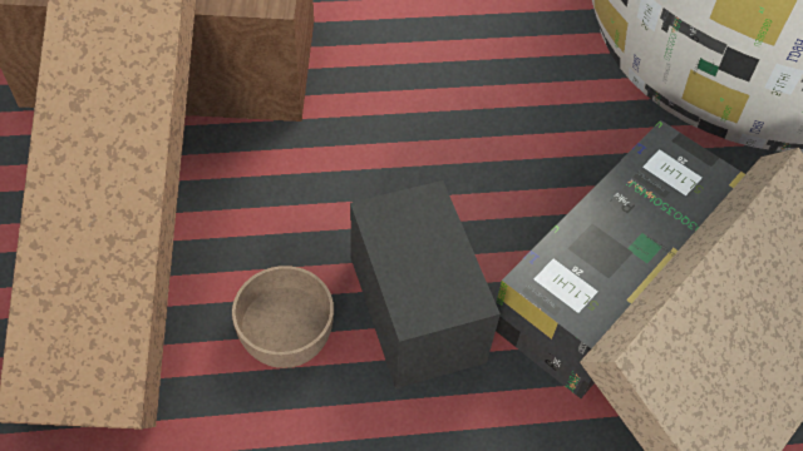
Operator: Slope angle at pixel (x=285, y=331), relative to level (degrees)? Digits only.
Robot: 0
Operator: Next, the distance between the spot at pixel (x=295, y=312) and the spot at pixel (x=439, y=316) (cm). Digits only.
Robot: 6.6
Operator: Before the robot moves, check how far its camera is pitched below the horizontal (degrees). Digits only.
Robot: 56
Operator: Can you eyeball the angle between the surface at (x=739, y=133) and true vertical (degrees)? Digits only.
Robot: 23
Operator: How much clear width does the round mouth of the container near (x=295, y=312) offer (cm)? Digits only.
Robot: 3.5
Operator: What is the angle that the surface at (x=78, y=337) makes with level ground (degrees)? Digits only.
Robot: 23
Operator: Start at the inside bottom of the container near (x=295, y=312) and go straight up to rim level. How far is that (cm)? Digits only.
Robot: 1.3
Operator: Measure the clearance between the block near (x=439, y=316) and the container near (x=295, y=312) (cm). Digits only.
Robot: 1.4
